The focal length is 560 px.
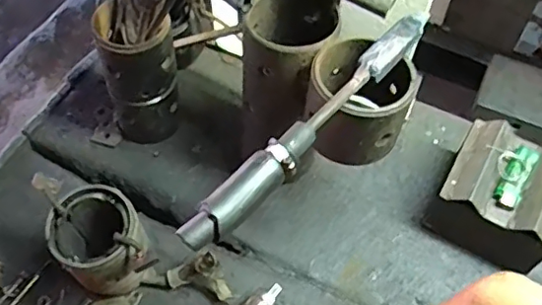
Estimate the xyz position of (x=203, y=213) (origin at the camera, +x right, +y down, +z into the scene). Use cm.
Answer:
(-4.7, 4.3, 39.3)

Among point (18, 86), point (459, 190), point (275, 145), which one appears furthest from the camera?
point (18, 86)

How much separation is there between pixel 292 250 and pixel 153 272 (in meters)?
0.156

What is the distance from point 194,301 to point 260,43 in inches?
11.39

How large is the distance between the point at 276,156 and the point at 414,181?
13.15 inches

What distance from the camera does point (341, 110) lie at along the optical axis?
1.477 feet

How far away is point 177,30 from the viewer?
0.693 m

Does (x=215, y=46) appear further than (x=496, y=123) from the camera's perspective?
Yes

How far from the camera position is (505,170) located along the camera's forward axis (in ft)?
1.978

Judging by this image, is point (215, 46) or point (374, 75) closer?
point (374, 75)

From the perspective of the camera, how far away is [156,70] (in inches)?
23.71

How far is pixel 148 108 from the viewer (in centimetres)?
64.7

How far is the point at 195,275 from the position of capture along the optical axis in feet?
1.997

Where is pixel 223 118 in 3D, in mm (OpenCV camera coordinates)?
(-60, -42, 706)

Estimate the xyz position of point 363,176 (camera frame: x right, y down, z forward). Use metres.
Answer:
(0.112, 0.029, 0.689)

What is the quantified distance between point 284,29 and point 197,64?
23.5 centimetres

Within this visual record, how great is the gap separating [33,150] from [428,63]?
0.893 m

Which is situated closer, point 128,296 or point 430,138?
point 128,296

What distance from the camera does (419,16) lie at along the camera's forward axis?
1.595ft

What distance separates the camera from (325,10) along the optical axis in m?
0.531

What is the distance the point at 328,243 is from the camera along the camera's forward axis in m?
0.639

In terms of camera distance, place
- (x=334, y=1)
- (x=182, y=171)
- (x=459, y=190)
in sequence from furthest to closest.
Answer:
(x=182, y=171), (x=459, y=190), (x=334, y=1)

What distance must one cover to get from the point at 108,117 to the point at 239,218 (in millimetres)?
388
